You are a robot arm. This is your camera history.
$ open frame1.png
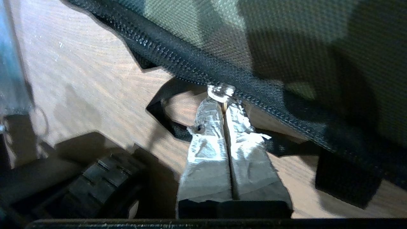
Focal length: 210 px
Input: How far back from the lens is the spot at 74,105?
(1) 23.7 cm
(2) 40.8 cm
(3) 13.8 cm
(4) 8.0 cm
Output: 2
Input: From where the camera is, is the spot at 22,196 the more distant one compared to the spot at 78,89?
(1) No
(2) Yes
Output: 1
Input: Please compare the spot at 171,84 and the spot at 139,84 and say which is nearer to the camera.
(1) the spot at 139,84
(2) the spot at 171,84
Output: 2
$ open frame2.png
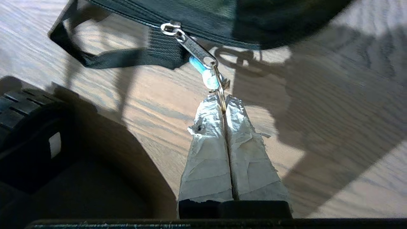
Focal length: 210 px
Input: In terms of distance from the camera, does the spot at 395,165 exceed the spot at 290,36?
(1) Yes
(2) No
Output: 1
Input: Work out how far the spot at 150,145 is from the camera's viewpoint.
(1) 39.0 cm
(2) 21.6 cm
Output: 1
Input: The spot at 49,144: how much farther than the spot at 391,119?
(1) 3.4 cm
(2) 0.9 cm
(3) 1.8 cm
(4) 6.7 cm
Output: 4
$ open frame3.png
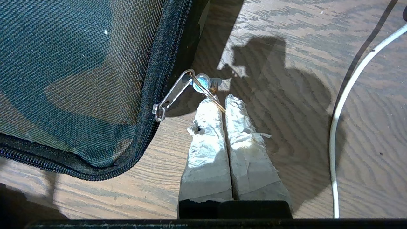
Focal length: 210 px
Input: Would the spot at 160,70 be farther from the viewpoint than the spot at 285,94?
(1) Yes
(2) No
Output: 2
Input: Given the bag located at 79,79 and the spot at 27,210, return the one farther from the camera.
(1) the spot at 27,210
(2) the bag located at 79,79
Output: 1
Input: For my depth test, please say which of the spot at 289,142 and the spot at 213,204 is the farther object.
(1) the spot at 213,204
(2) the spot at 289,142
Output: 2
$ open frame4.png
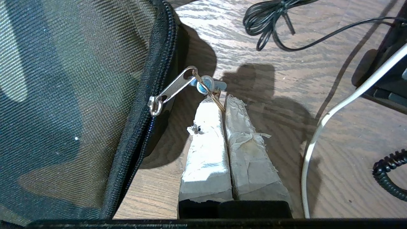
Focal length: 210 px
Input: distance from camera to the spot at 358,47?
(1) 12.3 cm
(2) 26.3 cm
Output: 2
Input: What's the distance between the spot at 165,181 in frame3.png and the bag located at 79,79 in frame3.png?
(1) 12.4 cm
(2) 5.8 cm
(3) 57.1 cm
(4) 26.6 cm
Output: 4
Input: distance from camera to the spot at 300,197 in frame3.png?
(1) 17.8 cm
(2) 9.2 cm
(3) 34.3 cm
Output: 3
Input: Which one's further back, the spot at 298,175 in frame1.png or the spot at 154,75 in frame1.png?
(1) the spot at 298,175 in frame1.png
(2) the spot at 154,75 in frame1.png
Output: 2
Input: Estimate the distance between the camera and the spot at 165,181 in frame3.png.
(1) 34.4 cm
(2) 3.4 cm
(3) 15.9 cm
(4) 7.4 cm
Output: 1
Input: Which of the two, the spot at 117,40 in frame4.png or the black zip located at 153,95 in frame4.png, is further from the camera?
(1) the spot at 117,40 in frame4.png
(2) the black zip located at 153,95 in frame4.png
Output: 2
